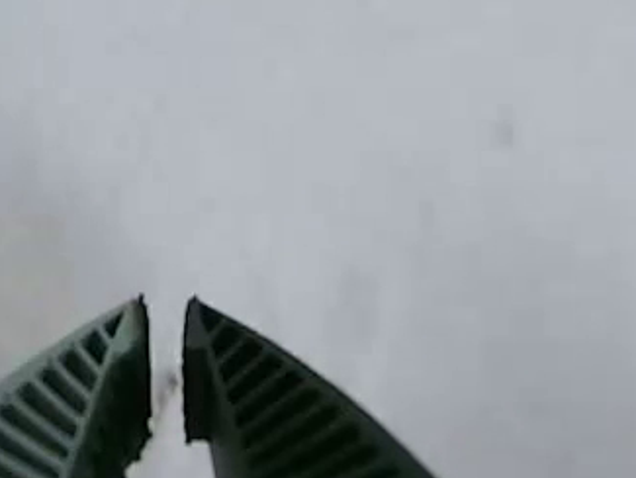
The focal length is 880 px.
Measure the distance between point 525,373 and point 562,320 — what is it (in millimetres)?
15

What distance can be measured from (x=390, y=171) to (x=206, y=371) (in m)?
0.092

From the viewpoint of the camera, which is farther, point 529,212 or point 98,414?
point 529,212

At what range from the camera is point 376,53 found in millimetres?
201

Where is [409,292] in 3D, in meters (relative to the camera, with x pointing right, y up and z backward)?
(0.019, -0.011, -0.188)

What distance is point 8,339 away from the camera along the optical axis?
0.520ft

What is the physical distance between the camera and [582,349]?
0.198m

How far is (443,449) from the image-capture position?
182 millimetres

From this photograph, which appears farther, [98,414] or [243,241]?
[243,241]

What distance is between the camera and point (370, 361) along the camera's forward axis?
18.1 cm

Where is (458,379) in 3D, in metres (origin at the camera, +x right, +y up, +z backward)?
(0.028, -0.028, -0.187)

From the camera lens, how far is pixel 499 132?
8.13 inches

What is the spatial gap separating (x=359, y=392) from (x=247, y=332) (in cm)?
6.7

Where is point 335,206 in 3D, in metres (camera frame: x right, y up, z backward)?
(0.004, 0.007, -0.188)

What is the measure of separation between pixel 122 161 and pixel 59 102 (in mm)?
18

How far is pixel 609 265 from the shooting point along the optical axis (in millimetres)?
206

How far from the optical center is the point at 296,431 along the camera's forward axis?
0.326 feet

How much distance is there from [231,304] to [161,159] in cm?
3.3

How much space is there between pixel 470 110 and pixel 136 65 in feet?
0.252

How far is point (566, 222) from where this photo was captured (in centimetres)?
20.5
